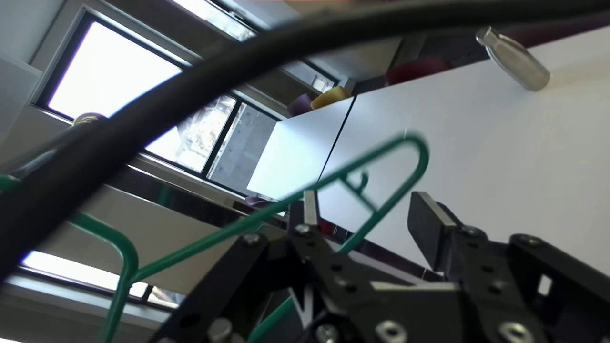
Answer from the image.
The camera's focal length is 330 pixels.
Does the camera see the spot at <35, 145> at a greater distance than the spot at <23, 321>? no
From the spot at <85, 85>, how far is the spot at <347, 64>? 2.34 m
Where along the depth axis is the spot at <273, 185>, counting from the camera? 2.60 m
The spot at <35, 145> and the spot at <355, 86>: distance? 2.85 m
